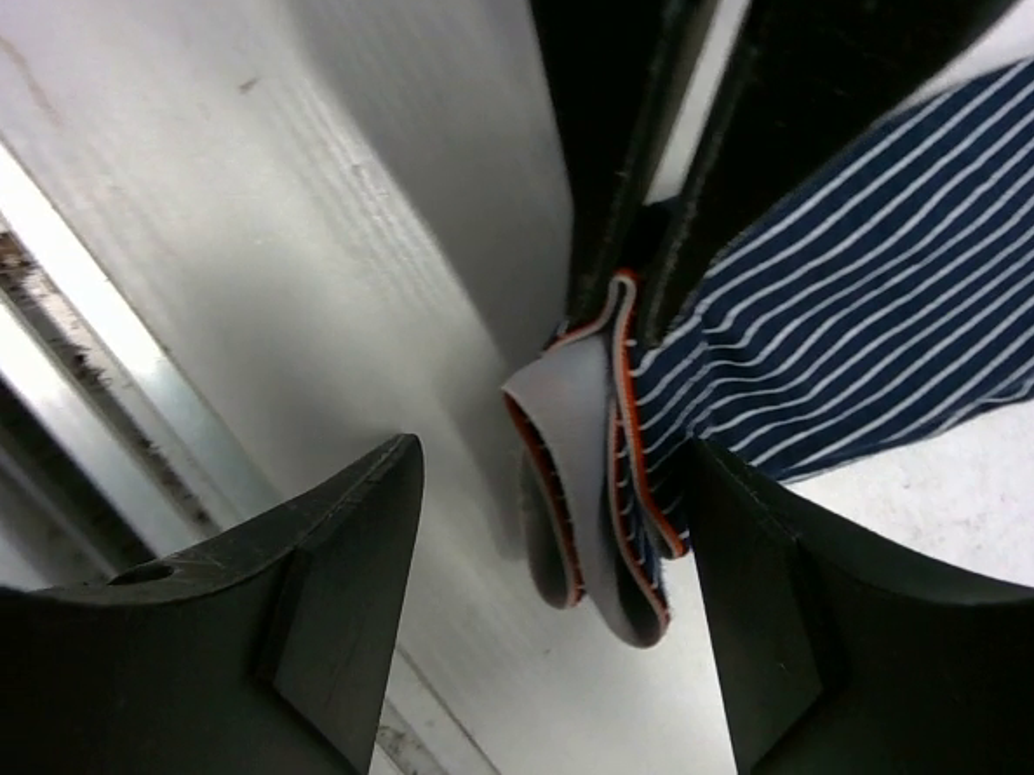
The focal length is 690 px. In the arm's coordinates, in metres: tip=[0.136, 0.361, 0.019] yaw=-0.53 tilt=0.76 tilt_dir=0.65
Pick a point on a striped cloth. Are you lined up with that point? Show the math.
Striped cloth: at (871, 305)
Where the gripper would land if lowered vertically: (540, 441)
Offset right in the image: about 0.101 m
Offset up in the image: about 0.026 m
Image right, in the arm's axes = (cos(yaw), sin(yaw)) = (cos(-0.53), sin(-0.53)) = (0.863, -0.506)
Image up, in the arm's axes = (-sin(yaw), cos(yaw)) = (0.506, 0.863)
Move = offset right * image right + offset up * image up = 0.101 * (0.863, -0.506) + 0.026 * (0.506, 0.863) = (0.100, -0.029) m
Goal = tip + move = (0.136, 0.361) + (0.100, -0.029) = (0.236, 0.332) m
Length of the move = sqrt(0.100^2 + (-0.029)^2) = 0.104 m
Lined up (within 0.02 m)? 0.104 >= 0.02, so no
